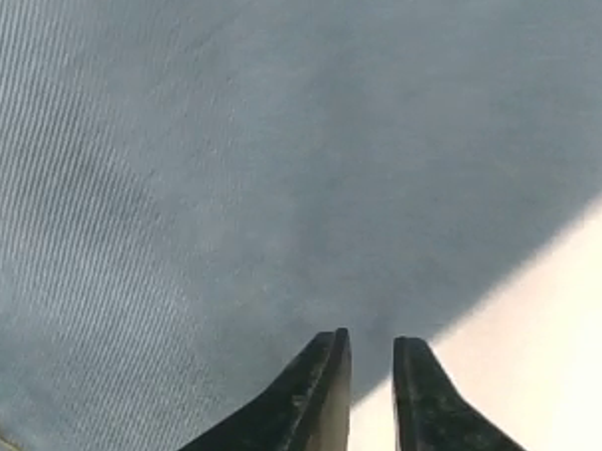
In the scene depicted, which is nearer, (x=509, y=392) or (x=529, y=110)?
(x=529, y=110)

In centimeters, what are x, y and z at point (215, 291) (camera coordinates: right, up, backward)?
(-1.8, -1.5, -17.5)

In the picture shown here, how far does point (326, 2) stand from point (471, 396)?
0.099m

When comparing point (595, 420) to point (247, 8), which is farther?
point (595, 420)

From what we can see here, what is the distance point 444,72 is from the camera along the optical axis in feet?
0.483

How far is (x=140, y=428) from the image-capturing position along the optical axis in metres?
0.190

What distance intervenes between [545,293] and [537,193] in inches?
1.00

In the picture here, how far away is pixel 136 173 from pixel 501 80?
0.075 meters

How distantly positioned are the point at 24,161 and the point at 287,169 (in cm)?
5.2

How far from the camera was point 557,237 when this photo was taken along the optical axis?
0.532 feet

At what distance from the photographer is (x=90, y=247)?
0.172 metres

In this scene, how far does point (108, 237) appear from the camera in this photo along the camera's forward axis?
0.559 feet

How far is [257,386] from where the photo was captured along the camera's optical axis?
0.610 ft

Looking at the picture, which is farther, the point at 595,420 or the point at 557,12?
the point at 595,420

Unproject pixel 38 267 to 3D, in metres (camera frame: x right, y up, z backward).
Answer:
(-0.056, -0.009, -0.175)

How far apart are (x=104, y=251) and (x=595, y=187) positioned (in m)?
0.105

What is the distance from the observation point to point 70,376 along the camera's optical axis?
187 mm

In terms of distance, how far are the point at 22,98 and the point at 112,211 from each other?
0.028 metres

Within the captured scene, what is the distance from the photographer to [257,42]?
0.486 feet

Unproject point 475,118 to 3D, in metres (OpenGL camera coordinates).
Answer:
(0.034, 0.021, -0.151)

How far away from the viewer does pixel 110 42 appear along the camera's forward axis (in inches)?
5.96
